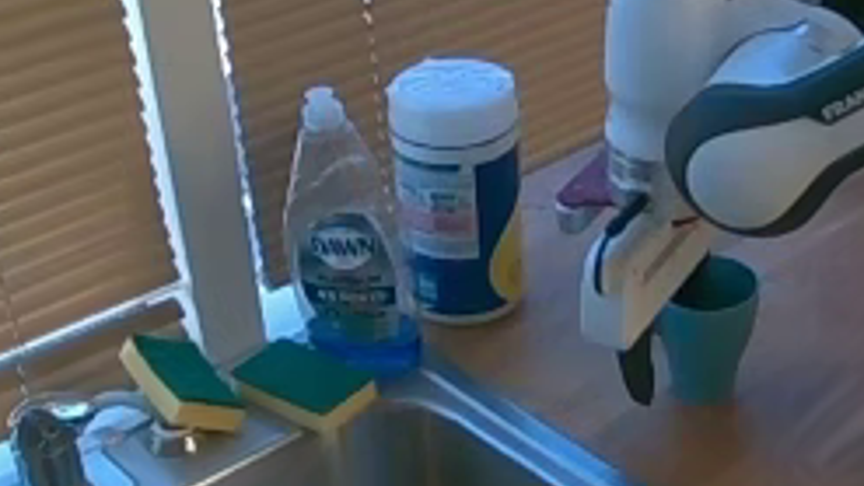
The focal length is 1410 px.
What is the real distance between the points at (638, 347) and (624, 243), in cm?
10.6
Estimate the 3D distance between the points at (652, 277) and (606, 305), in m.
0.045
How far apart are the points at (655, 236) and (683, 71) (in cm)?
12.3
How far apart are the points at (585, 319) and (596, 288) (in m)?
0.029
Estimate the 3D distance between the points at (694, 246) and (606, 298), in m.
0.112
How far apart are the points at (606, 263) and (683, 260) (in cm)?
10.3
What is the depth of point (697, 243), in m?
1.041
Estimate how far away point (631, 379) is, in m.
1.053
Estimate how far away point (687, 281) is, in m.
1.098
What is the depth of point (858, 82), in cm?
77.4
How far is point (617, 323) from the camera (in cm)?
95.8
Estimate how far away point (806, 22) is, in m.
0.885
